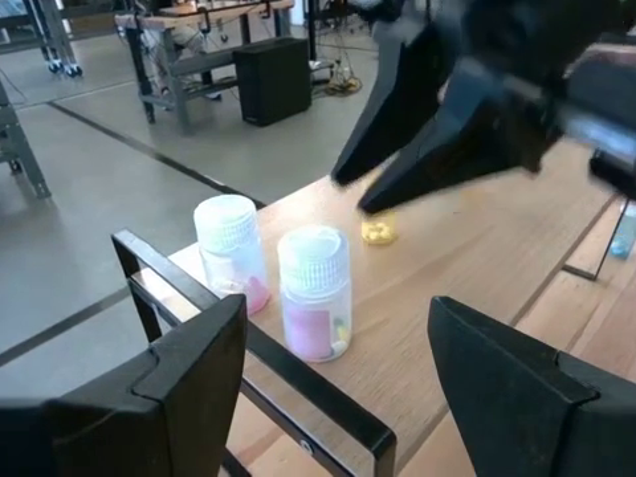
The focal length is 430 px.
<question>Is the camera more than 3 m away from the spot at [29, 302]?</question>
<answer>No.</answer>
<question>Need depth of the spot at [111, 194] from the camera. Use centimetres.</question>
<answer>256.7 cm.</answer>
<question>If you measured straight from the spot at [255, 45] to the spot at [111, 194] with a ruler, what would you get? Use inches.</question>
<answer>61.5 in.</answer>
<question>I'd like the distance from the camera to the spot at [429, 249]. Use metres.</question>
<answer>0.282 m.</answer>
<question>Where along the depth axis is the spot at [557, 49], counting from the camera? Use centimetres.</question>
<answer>18.8 cm.</answer>
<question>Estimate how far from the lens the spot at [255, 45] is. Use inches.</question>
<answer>127.1 in.</answer>
